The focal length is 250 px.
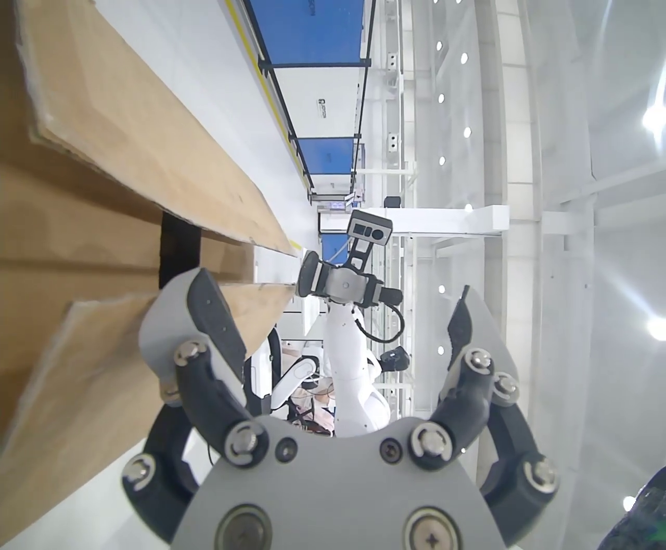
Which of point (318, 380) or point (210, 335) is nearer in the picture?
point (210, 335)

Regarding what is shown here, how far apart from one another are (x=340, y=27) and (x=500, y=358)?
118.61 inches

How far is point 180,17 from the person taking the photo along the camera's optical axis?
1.244 m

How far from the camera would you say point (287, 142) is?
380.1 cm

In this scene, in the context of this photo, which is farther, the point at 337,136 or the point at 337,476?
the point at 337,136

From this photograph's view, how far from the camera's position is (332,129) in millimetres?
3687

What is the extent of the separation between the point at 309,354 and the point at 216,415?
6.742ft

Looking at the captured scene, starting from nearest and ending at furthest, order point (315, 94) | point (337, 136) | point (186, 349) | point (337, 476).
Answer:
point (337, 476)
point (186, 349)
point (315, 94)
point (337, 136)

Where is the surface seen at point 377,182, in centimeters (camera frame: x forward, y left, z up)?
(676.3, -104.6, 254.1)

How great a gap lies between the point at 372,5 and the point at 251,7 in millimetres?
1024

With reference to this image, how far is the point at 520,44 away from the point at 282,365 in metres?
6.533

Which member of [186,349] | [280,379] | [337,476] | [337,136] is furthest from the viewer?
[337,136]

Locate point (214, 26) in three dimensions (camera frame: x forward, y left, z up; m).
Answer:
(1.595, 0.874, 1.724)

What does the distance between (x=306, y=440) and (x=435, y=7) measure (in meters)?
9.252

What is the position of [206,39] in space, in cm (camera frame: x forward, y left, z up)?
(152.2, 88.0, 155.3)

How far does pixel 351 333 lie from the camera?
0.490 metres

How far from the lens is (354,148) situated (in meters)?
4.235

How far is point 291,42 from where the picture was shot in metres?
2.275

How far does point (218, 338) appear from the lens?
3.62 inches

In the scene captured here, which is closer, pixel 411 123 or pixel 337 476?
pixel 337 476

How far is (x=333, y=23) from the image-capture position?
2057 millimetres

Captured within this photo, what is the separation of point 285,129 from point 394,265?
14.975ft

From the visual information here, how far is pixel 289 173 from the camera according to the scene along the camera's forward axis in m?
3.975
